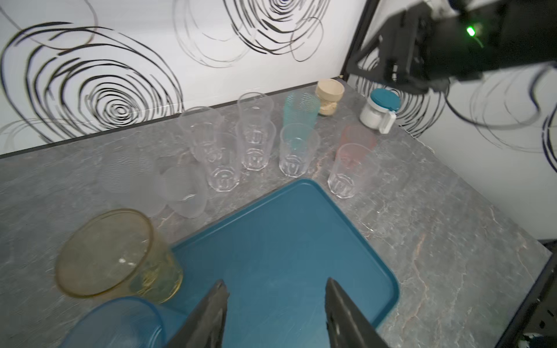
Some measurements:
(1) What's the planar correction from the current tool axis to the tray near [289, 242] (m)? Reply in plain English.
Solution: The in-plane displacement from the gripper axis to the tray near [289, 242] amounts to 0.026m right and 0.176m down.
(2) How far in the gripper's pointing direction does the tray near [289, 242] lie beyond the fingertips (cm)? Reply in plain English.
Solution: In the gripper's forward direction, the gap from the tips to the tray near [289, 242] measures 21.1cm.
